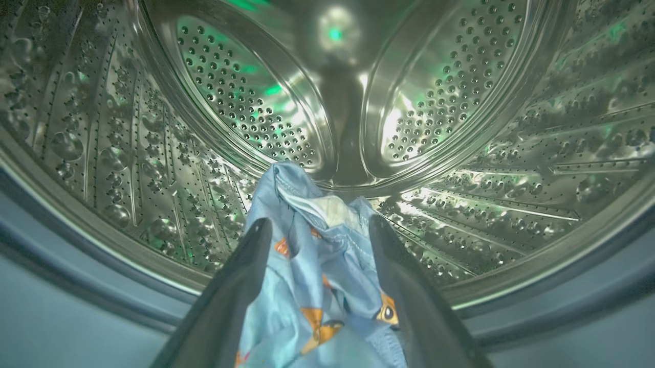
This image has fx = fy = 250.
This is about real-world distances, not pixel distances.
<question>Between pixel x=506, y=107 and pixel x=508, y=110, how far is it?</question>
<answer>5 mm</answer>
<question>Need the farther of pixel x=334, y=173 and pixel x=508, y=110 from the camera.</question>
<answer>Pixel x=334, y=173</answer>
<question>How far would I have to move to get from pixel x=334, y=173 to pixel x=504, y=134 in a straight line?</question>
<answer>236 mm</answer>
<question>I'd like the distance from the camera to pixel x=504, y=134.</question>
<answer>300 mm</answer>
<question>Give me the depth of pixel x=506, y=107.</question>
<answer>298 mm</answer>
